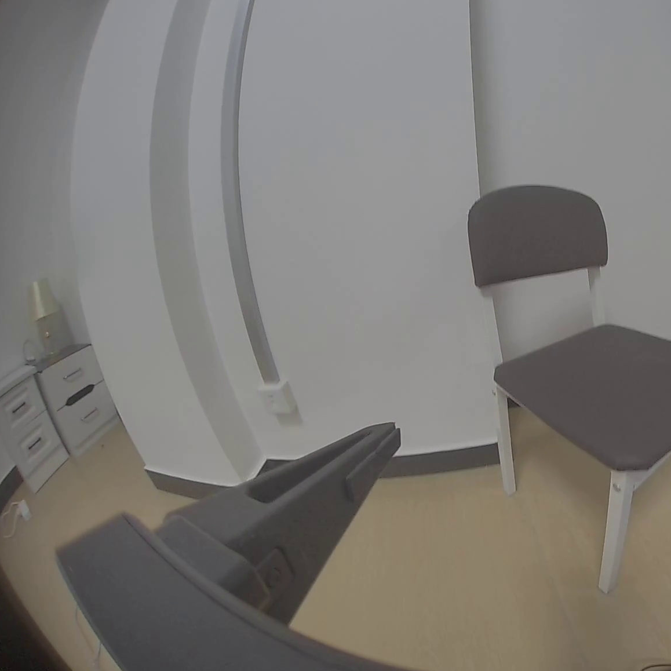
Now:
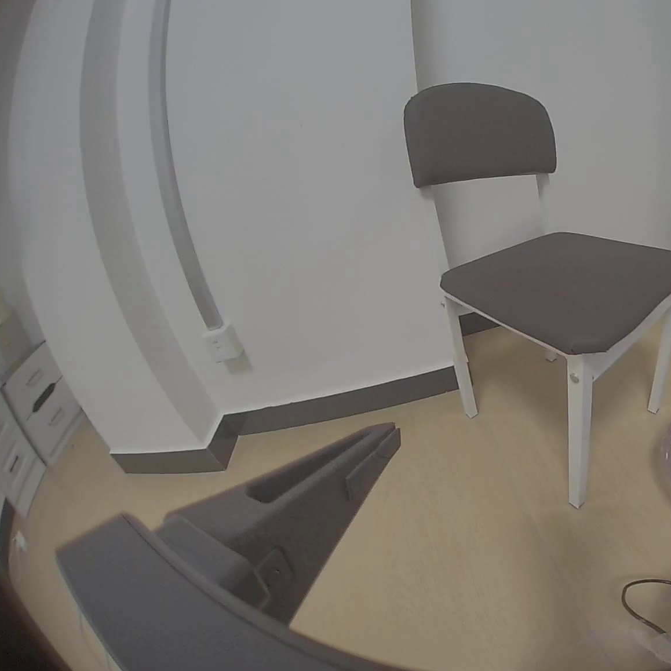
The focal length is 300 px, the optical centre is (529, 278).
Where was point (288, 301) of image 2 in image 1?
[346, 369]
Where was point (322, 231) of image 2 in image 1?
[384, 311]
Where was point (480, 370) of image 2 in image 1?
[521, 446]
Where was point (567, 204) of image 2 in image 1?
[615, 287]
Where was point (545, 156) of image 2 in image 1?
[597, 253]
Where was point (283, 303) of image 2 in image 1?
[340, 370]
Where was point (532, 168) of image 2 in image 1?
[585, 264]
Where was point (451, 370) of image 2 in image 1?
[494, 447]
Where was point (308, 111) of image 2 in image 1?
[377, 200]
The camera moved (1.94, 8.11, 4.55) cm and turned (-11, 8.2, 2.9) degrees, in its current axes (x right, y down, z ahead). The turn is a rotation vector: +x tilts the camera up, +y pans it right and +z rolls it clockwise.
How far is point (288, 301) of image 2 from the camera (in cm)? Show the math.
Same point in image 1: (346, 369)
Lens distortion: too large to triangulate
Depth by eye ≈ 61.0 cm
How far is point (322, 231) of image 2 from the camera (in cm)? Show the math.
Same point in image 1: (384, 311)
Lens distortion: too large to triangulate
Depth by eye ≈ 59.8 cm
